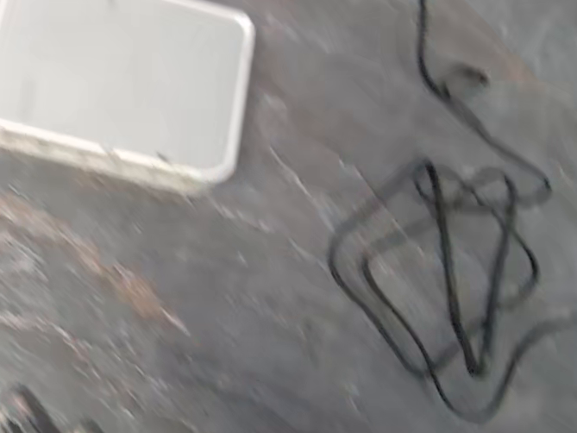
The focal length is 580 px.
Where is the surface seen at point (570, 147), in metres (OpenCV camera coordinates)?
(0.121, -0.030, 0.331)

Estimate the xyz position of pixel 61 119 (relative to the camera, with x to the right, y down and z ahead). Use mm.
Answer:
(-83, -35, 205)

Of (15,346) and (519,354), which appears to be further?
(519,354)

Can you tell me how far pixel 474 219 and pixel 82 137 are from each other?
17.9 centimetres

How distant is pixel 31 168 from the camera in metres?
0.218

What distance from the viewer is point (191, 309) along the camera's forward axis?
235mm

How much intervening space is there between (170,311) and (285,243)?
0.057 m

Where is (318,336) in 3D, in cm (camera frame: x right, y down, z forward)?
(0.9, 4.6, 25.6)

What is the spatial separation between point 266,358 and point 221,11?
0.133 metres

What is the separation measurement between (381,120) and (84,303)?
0.510 feet

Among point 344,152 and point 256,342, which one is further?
point 344,152

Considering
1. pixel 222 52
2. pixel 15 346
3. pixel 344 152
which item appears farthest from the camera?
pixel 344 152

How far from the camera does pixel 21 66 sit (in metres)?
0.203

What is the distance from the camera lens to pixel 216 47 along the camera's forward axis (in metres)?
0.240

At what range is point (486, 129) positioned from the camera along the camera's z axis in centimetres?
31.4

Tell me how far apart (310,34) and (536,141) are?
0.115 m

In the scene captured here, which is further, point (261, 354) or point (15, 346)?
point (261, 354)

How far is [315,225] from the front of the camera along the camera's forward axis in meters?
0.266

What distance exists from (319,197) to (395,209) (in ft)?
0.113

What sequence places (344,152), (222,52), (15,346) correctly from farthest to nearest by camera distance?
(344,152)
(222,52)
(15,346)

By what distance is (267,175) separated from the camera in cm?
26.2

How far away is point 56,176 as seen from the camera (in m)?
0.222

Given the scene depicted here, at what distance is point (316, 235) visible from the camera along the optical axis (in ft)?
0.871
